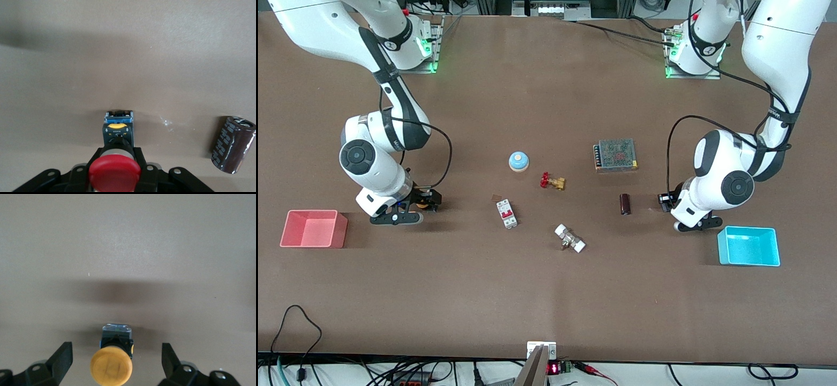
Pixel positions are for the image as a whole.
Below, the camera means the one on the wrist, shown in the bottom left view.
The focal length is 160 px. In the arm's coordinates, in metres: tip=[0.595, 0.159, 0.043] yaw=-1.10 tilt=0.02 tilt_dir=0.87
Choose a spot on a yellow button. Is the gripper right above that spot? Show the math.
Yellow button: pixel (111, 366)
Going straight down, the gripper lands at: (118, 346)
Error right in the picture ≈ -0.004 m
Error up in the picture ≈ -0.002 m
Picture right, in the arm's axes = (cos(yaw), sin(yaw)) = (cos(-1.10), sin(-1.10)) = (0.454, -0.891)
Picture up, in the arm's axes = (-sin(yaw), cos(yaw)) = (0.891, 0.454)
Move = error right × picture right + error up × picture up = -0.004 × (0.454, -0.891) + (-0.002) × (0.891, 0.454) = (-0.004, 0.003) m
Target = tip + move = (0.595, 0.159) + (-0.004, 0.003) = (0.591, 0.162) m
Length of the move = √((-0.004)² + 0.003²) = 0.005 m
Lined up (within 0.02 m)? 0.005 < 0.02, so yes
